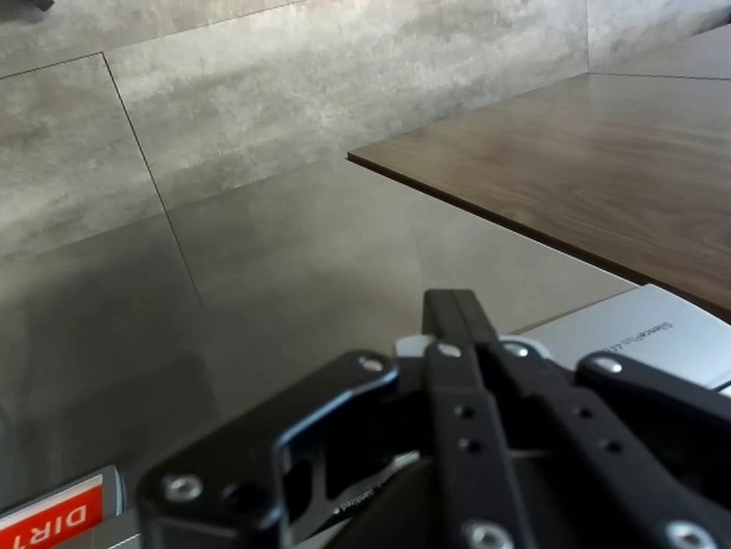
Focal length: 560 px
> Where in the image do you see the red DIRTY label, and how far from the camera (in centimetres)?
(46, 523), 28.3 cm
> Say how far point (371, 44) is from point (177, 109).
Approximately 38.3 cm
